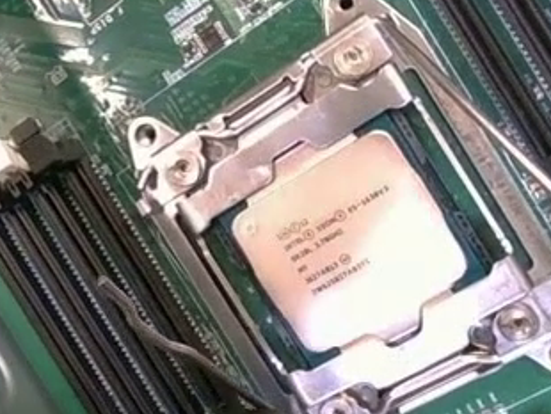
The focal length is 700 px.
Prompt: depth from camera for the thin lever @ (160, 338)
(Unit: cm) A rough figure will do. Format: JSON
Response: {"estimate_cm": 18}

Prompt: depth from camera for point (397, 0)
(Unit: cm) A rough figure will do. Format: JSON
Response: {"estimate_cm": 16}

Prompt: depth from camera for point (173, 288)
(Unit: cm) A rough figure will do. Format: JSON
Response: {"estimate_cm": 17}

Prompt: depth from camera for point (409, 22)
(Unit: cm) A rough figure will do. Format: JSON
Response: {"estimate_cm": 16}

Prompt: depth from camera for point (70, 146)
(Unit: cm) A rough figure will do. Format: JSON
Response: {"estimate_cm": 17}

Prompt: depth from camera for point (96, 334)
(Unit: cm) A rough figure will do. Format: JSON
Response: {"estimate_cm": 18}

